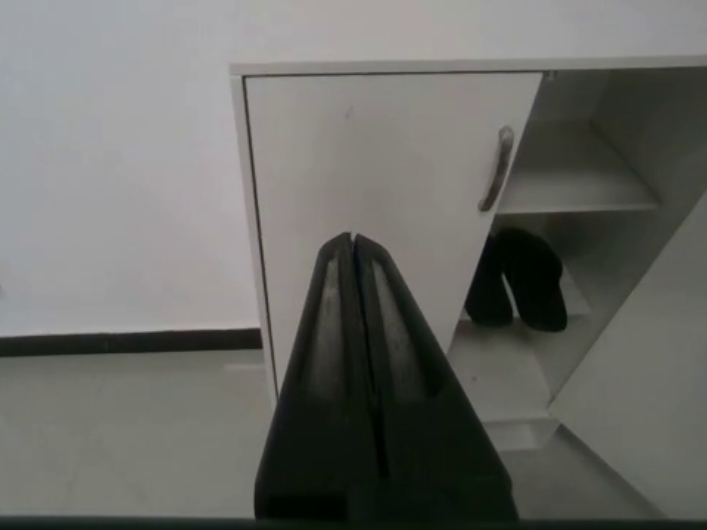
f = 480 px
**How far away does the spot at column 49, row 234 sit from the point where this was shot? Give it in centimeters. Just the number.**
75.2

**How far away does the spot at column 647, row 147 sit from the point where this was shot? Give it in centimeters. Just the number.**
61.5

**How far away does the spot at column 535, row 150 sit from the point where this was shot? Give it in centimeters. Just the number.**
65.0

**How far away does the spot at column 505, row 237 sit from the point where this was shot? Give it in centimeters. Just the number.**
79.9

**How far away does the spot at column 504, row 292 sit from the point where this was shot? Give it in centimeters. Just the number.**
72.7

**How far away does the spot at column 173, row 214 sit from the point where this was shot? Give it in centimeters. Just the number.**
75.1

